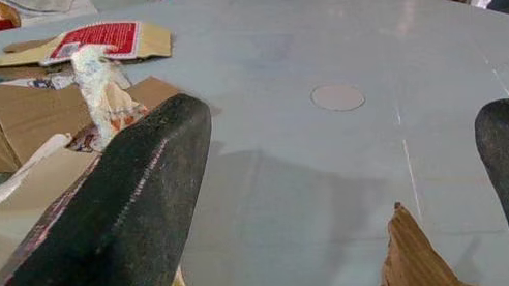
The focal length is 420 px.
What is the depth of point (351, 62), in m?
0.43
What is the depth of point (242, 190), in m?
0.25
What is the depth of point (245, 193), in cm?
25.1
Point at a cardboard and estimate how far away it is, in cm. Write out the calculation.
Position in the image: (136, 39)
Edge pixels: (8, 49), (170, 37)
Size in pixels = sqrt((170 - 8)^2 + (49 - 37)^2) = 162 px
Actual size: about 16.6 cm
Distance = focal length * actual size / size in pixels = 420 * 16.6 / 162 = 43.0 cm
